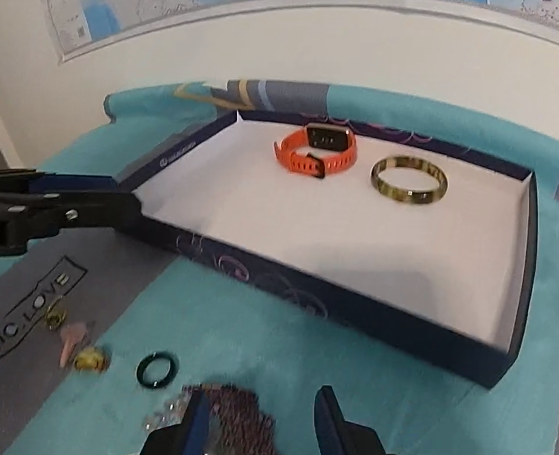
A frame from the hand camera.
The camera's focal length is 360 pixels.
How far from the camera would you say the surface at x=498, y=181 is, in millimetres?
Depth: 253 mm.
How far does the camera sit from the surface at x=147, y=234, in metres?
I'd estimate 0.247 m.
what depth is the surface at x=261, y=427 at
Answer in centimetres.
It's about 13.1 cm away.
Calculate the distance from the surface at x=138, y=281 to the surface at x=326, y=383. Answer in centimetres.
I'd say 14.4 cm.
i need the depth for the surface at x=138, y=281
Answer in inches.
I'd say 8.9 in.
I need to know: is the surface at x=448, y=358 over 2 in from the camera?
Yes.
